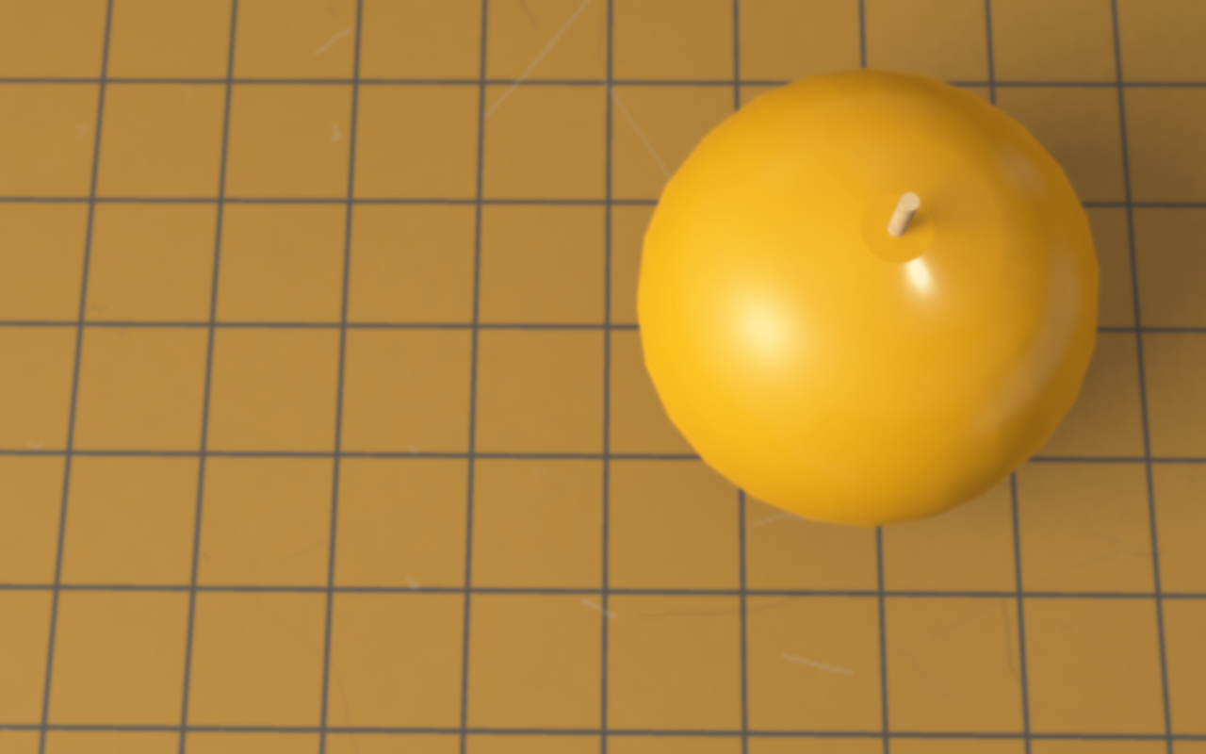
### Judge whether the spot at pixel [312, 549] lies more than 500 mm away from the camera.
no

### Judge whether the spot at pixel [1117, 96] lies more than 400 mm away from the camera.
no

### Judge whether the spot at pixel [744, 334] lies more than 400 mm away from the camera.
no

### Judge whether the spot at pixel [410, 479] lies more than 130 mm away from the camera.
yes

